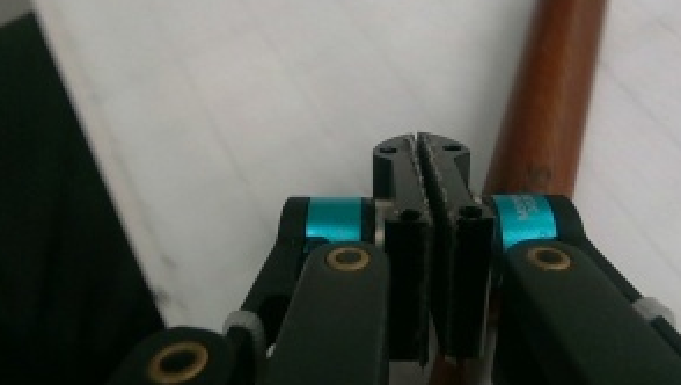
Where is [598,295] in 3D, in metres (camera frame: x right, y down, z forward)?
(0.031, 0.012, 0.060)

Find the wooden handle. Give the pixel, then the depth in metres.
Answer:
[554, 77], 0.116 metres

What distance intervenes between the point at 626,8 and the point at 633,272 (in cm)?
7.7

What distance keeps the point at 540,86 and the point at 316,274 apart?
3.12 inches

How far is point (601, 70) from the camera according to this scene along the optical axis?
12.9 centimetres

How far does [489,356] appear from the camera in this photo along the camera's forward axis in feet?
0.26

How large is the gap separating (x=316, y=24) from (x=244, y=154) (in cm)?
4.3

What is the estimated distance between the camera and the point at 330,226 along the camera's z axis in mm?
81

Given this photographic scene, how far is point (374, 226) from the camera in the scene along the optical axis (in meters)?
0.08

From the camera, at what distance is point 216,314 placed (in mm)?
111

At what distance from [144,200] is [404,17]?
0.275ft

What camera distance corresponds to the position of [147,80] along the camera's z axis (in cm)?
13.4

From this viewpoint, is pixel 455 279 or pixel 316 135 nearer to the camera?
pixel 455 279

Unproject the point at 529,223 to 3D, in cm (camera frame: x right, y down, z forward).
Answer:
(2.9, 0.5, 7.7)

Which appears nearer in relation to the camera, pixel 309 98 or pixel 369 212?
pixel 369 212

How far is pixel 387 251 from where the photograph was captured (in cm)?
7.5

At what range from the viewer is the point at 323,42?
13.6cm

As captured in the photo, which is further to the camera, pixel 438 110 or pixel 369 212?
pixel 438 110
